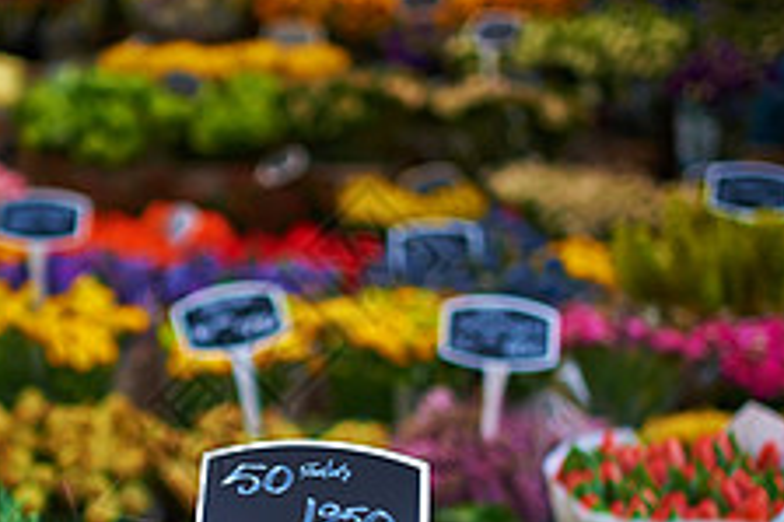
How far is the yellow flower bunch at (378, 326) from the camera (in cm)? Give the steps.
Edges: (293, 308), (438, 330)
Real size ≈ 31.1 cm
Size in the image = √((438 - 293)² + (330 - 308)²) = 147 px
Focal length ≈ 1390 px
Depth = focal length × real size / size in the image = 1390 × 31.1 / 147 = 294.1 cm
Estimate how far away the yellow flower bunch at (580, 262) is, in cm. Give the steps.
Edges: (553, 246), (615, 270)
Real size ≈ 17.0 cm
Size in the image = √((615 - 553)² + (270 - 246)²) = 66 px
Depth = focal length × real size / size in the image = 1390 × 17.0 / 66 = 358.0 cm
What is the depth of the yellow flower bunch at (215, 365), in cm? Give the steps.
Edges: (167, 352), (311, 349)
Real size ≈ 29.3 cm
Size in the image = √((311 - 167)² + (352 - 349)²) = 144 px
Depth = focal length × real size / size in the image = 1390 × 29.3 / 144 = 282.8 cm
